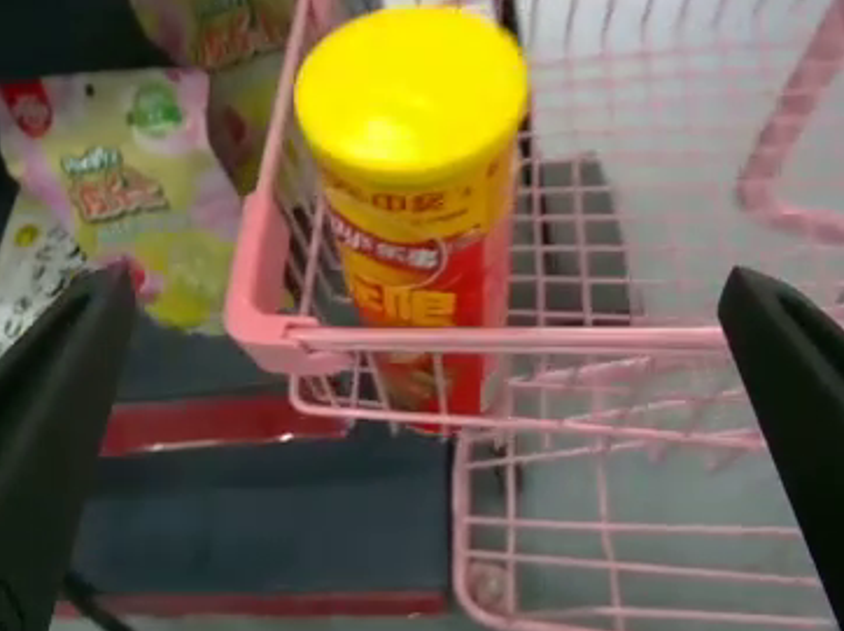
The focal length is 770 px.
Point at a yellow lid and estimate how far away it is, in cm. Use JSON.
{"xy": [411, 82], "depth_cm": 22.0}
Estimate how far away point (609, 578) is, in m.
0.899
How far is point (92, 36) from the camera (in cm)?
63.4
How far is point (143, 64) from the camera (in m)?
0.654
